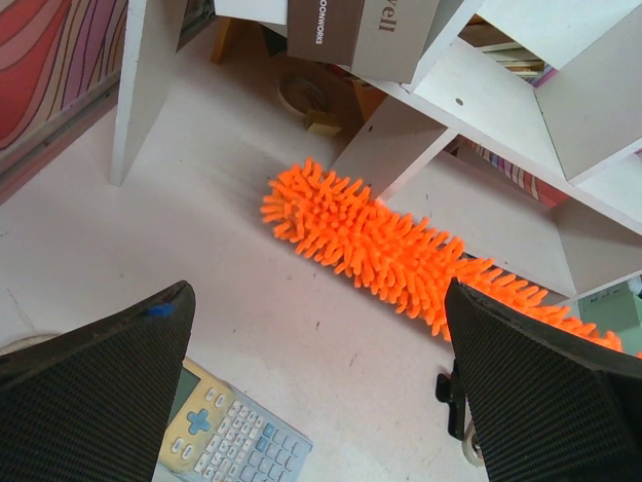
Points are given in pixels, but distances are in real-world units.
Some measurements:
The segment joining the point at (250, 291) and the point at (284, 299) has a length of 4 centimetres.
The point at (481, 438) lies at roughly 11 centimetres from the camera.
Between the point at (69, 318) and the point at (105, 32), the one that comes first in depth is the point at (69, 318).
